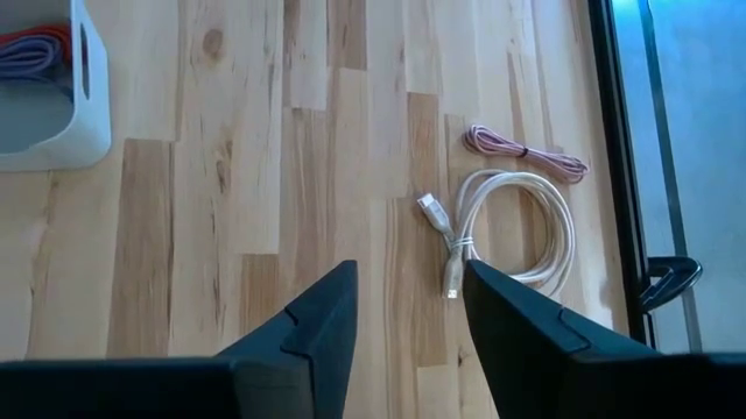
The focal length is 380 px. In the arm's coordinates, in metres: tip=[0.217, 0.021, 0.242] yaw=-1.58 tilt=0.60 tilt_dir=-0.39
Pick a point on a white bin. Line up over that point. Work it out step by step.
White bin: pixel (55, 120)
Spot straight below the gripper: (323, 282)
Offset right in the image ≈ -0.226 m
Offset up in the image ≈ 0.130 m
Image right, in the arm's axes = (cos(yaw), sin(yaw)) = (cos(-1.58), sin(-1.58)) = (-0.009, -1.000)
Image up, in the arm's axes = (-sin(yaw), cos(yaw)) = (1.000, -0.009)
Move = offset right · image right + offset up · image up = -0.226 · (-0.009, -1.000) + 0.130 · (1.000, -0.009) = (0.132, 0.225) m
Target = tip + move = (0.217, 0.021) + (0.132, 0.225) = (0.349, 0.246) m
Length of the move = √(0.132² + 0.225²) = 0.261 m
Lined up to begin with (within 0.02 m)? 0.261 ≥ 0.02, so no
